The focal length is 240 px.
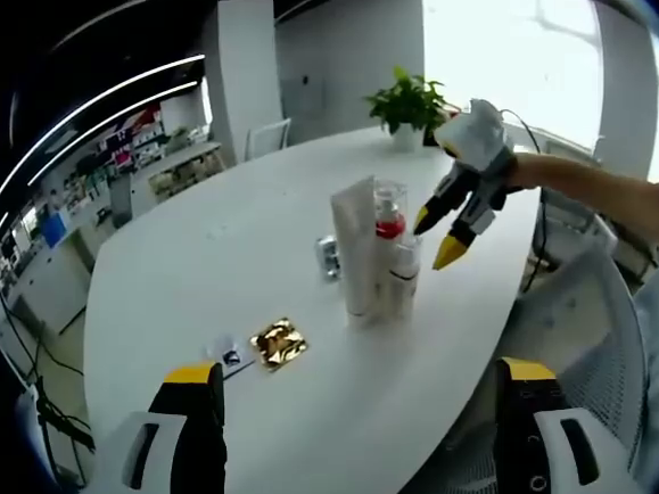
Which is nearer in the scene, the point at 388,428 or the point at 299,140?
the point at 388,428

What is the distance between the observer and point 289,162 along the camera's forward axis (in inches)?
37.53

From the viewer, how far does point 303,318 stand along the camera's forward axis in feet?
1.058

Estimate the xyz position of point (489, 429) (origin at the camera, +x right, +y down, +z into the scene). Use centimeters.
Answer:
(16.4, 19.1, 15.5)

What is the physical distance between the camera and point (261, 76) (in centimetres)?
211.1

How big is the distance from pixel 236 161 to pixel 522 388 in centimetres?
284.4

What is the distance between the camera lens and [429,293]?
1.074 ft

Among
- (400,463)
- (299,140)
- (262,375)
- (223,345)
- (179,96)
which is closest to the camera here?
(400,463)

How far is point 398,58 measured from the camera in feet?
5.891

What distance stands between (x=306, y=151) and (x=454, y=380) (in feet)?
3.495

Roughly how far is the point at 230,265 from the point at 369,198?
32.8cm

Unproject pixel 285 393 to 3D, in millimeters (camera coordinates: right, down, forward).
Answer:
(-54, 165, 236)

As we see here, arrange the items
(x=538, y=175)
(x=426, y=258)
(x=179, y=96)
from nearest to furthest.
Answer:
(x=538, y=175) < (x=426, y=258) < (x=179, y=96)

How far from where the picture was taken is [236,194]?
746 mm

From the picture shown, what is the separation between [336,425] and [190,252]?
48.0cm

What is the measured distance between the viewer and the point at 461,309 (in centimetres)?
29.5

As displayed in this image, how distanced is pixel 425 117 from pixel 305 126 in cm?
251.7

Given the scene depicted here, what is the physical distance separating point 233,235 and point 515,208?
28.42 inches

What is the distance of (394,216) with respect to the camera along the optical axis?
24.8 centimetres

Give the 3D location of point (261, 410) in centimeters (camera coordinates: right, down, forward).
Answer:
(-8.2, 18.1, 22.0)

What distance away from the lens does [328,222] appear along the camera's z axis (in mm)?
516

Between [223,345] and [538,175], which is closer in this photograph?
[538,175]
